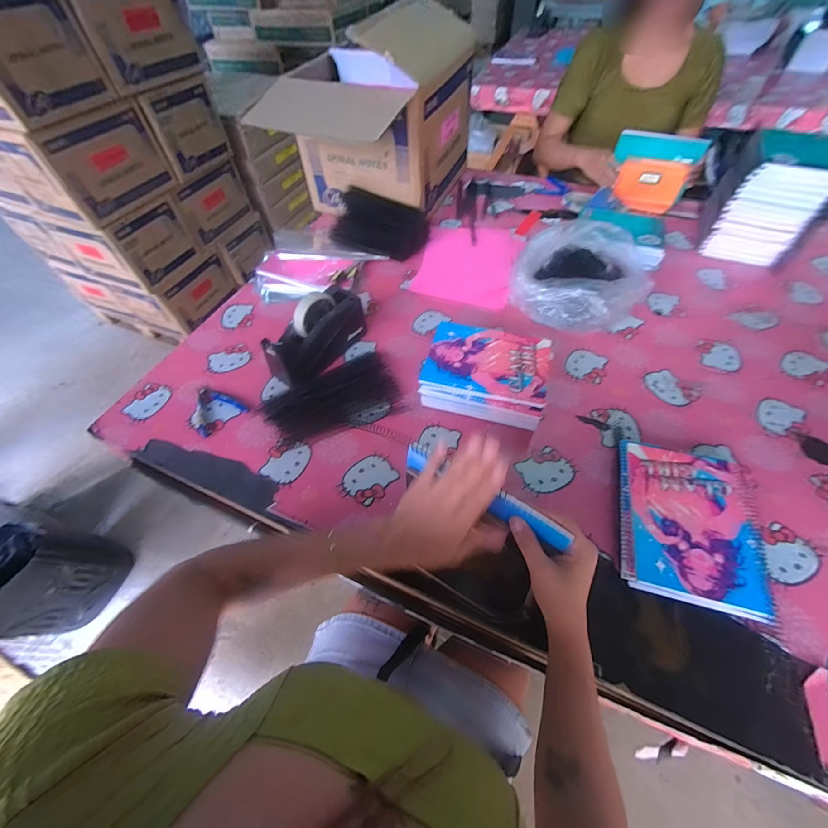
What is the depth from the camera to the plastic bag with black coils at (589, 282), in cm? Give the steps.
Edges: (510, 281), (652, 281)
Actual size parallel to the image plane ≈ 29.7 cm
Size in pixels = 652 − 510 = 142 px
Focal length ≈ 360 px
Distance = focal length × actual size ÷ size in pixels = 360 × 29.7 ÷ 142 = 75.3 cm
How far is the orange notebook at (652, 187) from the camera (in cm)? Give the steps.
Edges: (612, 187), (685, 187)
Actual size parallel to the image plane ≈ 19.3 cm
Size in pixels = 685 − 612 = 73 px
Distance = focal length × actual size ÷ size in pixels = 360 × 19.3 ÷ 73 = 95.2 cm
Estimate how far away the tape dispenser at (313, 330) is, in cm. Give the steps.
Edges: (271, 374), (356, 294)
Actual size parallel to the image plane ≈ 21.7 cm
Size in pixels = √((356 − 271)² + (374 − 294)²) = 117 px
Distance = focal length × actual size ÷ size in pixels = 360 × 21.7 ÷ 117 = 66.8 cm
